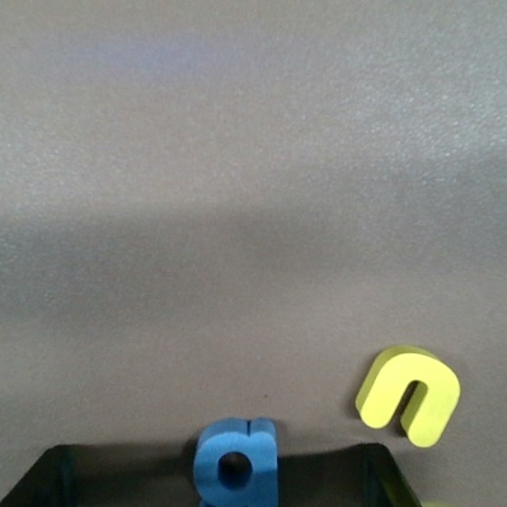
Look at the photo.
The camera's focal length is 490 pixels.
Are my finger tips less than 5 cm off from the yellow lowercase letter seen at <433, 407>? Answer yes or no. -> No.
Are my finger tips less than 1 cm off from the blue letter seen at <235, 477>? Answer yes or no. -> No.
